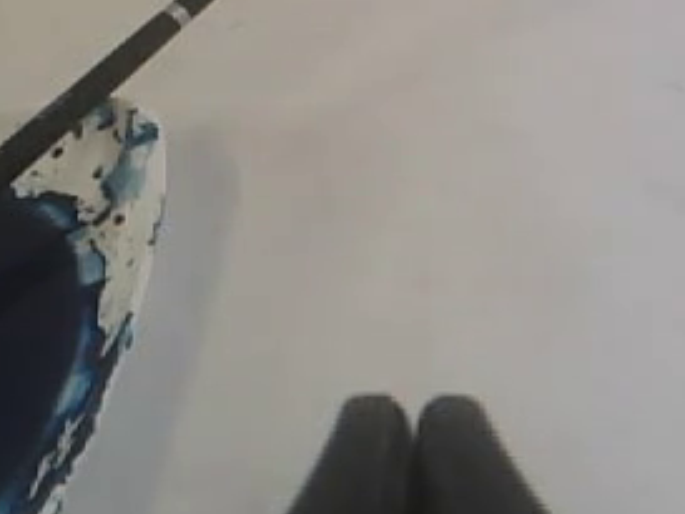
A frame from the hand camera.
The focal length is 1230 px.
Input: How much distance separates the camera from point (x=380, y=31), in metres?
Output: 0.478 metres
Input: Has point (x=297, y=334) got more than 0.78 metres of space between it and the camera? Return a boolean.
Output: false
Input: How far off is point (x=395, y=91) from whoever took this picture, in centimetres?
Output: 44.5 centimetres
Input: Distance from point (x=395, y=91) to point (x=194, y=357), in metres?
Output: 0.139 metres
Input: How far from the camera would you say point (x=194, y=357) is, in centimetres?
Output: 35.7 centimetres
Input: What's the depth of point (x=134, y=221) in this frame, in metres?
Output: 0.386 metres
